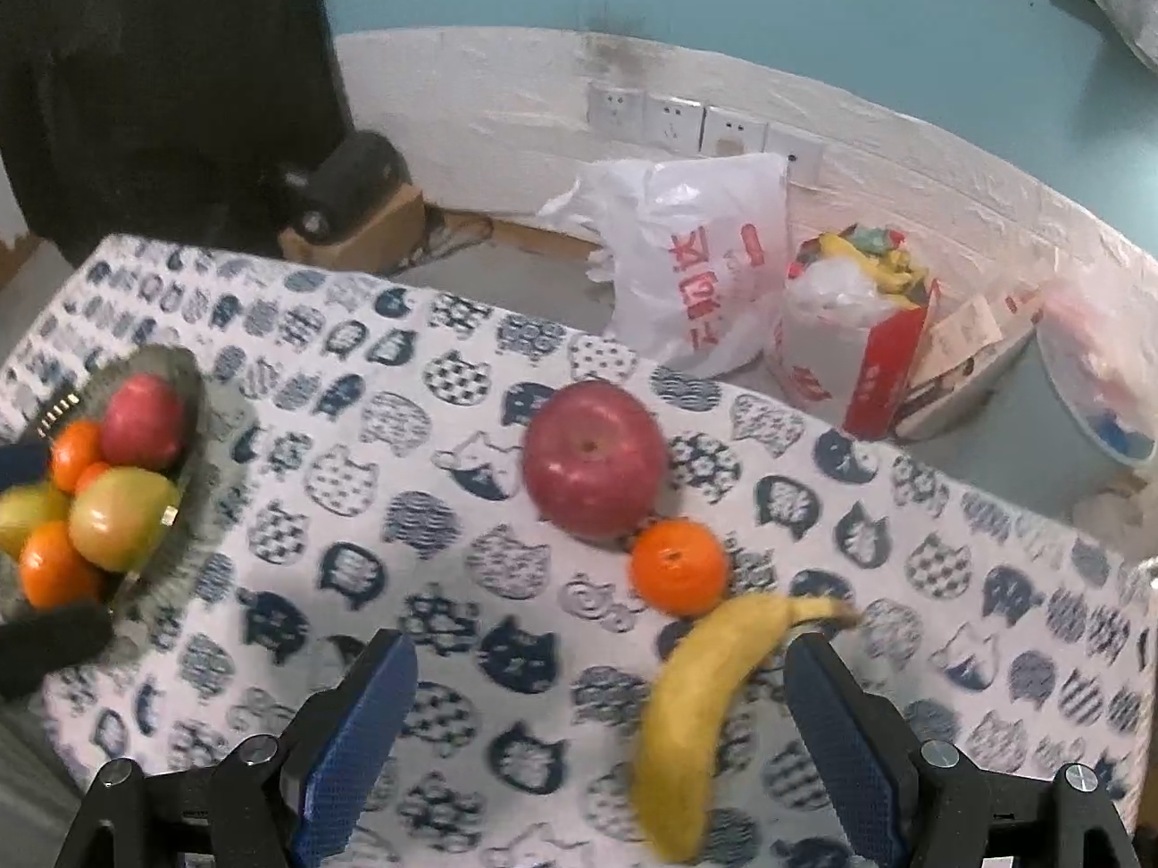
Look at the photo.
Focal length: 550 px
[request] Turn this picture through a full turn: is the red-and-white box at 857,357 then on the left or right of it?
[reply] right
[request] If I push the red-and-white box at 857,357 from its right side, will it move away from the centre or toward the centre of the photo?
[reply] toward the centre
